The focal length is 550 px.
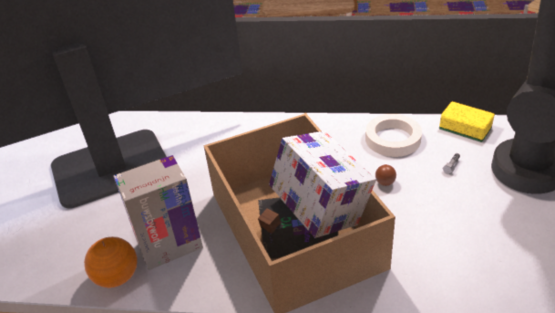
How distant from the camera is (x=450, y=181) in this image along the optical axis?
40.33 inches

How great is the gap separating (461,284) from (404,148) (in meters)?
0.316

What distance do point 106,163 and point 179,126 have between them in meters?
0.201

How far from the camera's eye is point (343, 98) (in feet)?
4.429

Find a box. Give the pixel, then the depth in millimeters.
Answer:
(159, 211), 853 millimeters

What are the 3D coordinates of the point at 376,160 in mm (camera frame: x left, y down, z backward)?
(-196, 7, -1086)

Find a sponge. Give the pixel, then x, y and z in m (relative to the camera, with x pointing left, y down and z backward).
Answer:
[467, 121], at (-0.379, -0.069, -1.102)

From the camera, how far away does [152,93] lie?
107.2cm

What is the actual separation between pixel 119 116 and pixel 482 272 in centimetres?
84.4

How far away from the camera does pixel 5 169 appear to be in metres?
1.151

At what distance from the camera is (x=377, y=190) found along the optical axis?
1.020 meters

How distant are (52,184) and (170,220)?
1.194 feet

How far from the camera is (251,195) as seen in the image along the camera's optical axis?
102.9 cm

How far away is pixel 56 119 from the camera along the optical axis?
3.334ft

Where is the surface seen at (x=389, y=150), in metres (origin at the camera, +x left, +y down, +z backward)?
(-0.220, -0.012, -1.082)

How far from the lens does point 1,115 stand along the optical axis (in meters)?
0.966
